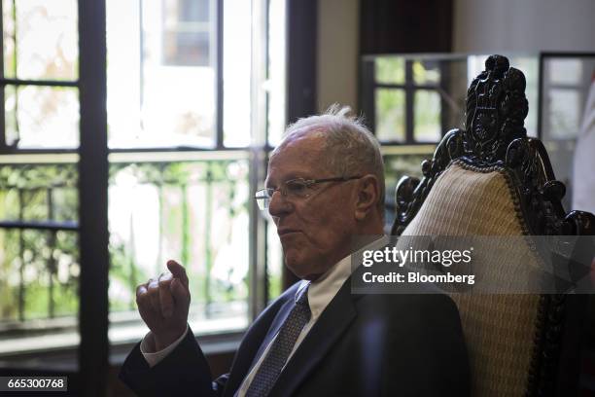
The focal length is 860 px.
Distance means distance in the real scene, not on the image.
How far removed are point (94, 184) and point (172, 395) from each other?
1.66 metres

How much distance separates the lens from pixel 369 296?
1.39 m

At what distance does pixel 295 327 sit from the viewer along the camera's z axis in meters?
1.48

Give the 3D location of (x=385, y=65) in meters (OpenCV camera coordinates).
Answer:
(0.40, -0.61, 3.92)

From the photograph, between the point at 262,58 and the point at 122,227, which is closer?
the point at 262,58

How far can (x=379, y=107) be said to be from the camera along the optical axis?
3.92m

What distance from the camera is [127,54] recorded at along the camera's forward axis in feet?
14.5

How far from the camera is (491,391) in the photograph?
130cm

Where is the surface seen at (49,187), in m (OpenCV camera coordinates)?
(-0.99, -0.04, 3.43)

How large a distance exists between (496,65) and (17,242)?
7.25 ft

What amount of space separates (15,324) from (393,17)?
7.21 ft

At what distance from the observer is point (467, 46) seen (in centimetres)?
400

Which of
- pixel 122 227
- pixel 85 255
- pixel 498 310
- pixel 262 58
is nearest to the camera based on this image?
pixel 498 310

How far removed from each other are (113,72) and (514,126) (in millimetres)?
3239

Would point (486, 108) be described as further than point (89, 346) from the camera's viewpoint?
No

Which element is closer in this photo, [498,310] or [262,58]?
[498,310]

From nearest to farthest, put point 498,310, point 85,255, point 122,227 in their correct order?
1. point 498,310
2. point 85,255
3. point 122,227

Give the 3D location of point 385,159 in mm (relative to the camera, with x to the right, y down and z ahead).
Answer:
(385, -172, 3758)

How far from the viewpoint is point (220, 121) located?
14.5ft

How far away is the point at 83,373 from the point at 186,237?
174 cm

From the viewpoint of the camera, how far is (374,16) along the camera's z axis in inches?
161

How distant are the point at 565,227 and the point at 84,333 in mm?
2252

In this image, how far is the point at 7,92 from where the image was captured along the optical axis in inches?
122
